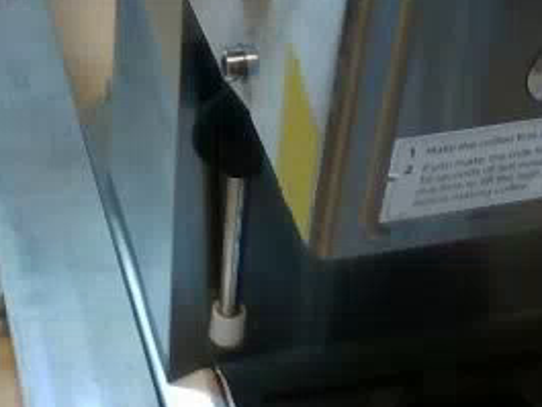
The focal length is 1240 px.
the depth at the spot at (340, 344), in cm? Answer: 48.8 cm.
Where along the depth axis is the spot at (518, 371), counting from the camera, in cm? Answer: 49.0 cm.
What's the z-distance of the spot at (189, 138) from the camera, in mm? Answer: 401 mm.
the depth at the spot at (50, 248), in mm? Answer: 522 mm.
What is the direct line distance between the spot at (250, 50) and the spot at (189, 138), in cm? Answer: 9.5 cm.
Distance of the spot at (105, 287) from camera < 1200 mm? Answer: Yep.
